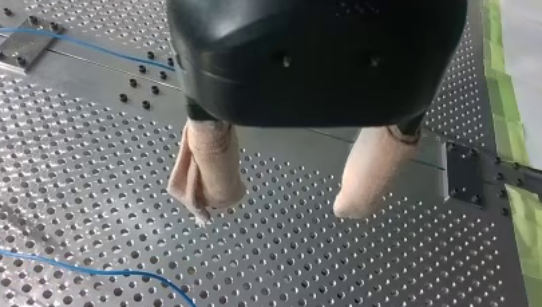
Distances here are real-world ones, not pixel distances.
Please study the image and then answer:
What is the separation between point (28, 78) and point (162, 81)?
16.6cm

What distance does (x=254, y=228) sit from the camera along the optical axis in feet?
1.511

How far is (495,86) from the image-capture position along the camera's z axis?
707mm

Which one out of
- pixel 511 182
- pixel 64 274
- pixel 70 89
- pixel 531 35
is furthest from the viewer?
pixel 531 35

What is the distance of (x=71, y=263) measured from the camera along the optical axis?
401 mm

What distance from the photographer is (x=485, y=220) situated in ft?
1.742

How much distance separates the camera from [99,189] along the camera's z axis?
45.3 cm

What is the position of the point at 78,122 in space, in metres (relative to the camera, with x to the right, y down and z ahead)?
(-0.236, -0.038, 0.501)

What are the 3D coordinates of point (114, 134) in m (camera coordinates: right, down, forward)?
(-0.192, -0.023, 0.500)

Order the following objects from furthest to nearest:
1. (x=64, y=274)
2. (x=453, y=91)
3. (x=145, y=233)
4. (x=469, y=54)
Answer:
(x=469, y=54), (x=453, y=91), (x=145, y=233), (x=64, y=274)

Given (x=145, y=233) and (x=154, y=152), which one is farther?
(x=154, y=152)

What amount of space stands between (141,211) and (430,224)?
13.78 inches

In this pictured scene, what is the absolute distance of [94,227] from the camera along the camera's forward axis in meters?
0.427

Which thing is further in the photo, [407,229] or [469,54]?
[469,54]

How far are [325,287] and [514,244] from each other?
266mm

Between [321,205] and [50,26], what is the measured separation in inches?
17.89

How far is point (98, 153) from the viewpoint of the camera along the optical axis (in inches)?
18.91

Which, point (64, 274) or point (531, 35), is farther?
point (531, 35)

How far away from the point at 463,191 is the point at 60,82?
1.807 feet

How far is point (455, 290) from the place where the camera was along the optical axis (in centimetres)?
46.3

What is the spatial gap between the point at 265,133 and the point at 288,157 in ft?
0.154

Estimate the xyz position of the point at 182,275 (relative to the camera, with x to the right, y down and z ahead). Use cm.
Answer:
(-9.1, 12.5, 41.5)

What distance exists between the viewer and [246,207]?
47.5 cm
